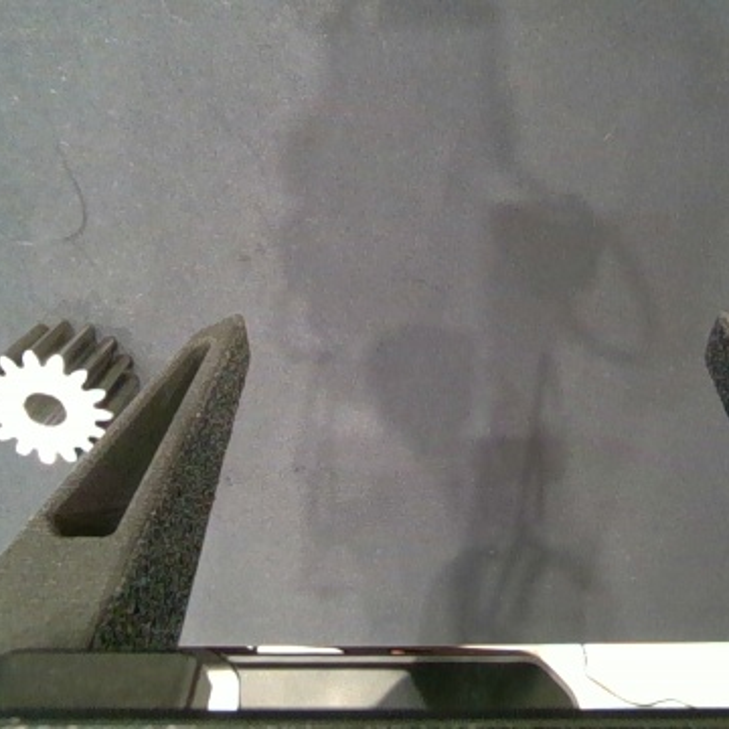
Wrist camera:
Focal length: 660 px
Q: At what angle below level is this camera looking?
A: Roughly 63 degrees.
